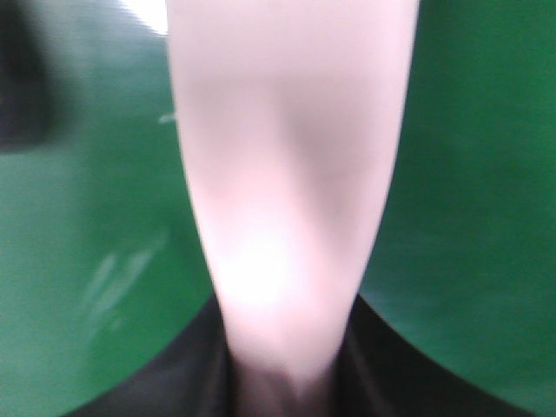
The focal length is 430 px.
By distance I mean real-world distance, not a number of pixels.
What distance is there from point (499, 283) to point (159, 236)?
15.0 centimetres

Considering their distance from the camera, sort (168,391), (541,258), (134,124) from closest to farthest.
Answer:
(168,391), (134,124), (541,258)

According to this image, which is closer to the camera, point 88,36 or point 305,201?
point 305,201

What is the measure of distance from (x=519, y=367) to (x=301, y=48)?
0.685 feet

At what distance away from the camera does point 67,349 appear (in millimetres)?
205

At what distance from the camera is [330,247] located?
8.8 cm

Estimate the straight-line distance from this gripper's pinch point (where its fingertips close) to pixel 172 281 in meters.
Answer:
0.085

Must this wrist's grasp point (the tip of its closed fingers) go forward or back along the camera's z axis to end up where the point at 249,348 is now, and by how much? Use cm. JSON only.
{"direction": "back", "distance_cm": 3.2}

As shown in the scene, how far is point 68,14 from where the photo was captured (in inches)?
5.81

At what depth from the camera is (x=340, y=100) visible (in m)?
0.080

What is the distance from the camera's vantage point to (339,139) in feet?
0.269

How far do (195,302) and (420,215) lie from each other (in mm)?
106

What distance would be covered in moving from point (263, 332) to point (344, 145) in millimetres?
41

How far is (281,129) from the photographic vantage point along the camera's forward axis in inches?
3.14

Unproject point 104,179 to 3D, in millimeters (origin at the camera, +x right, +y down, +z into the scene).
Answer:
(-69, -6, 172)

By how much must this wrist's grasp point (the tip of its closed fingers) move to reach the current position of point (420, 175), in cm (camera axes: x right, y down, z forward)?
(5.6, -3.8, 5.1)

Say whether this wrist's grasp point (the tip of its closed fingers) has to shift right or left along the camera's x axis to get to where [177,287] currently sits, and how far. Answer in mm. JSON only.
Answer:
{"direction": "left", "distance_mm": 45}

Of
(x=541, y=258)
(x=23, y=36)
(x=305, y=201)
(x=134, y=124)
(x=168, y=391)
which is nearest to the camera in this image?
(x=168, y=391)

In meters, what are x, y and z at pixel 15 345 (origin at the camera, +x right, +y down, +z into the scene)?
(-0.124, 0.071, 0.204)

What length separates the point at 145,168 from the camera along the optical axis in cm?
17.0

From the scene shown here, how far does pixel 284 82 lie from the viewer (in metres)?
0.078

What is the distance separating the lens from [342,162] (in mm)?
84

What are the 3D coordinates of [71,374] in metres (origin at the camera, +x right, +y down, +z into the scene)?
(-0.101, 0.088, 0.211)

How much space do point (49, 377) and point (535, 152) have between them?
241 millimetres

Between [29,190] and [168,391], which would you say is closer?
[168,391]

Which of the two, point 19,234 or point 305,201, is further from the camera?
point 19,234

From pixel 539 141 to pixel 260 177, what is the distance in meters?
0.135
